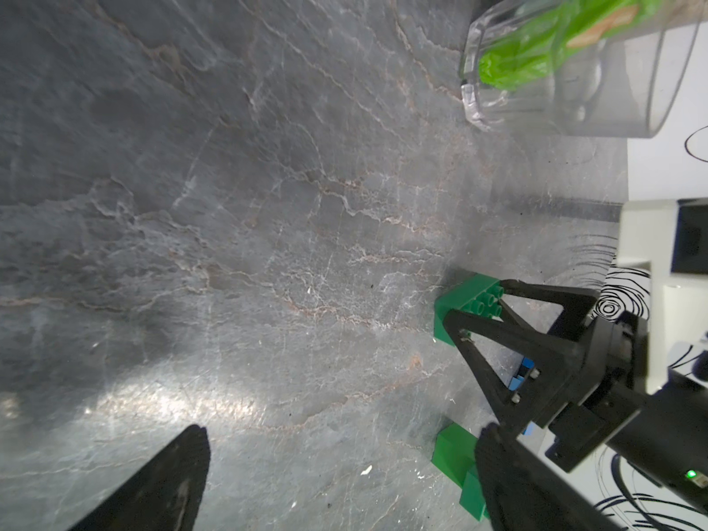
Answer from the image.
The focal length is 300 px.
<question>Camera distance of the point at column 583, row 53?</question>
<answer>144mm</answer>
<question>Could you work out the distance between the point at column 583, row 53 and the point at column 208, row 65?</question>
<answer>164mm</answer>
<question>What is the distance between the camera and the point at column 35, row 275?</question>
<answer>80mm</answer>
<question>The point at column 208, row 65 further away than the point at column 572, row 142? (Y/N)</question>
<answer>N</answer>
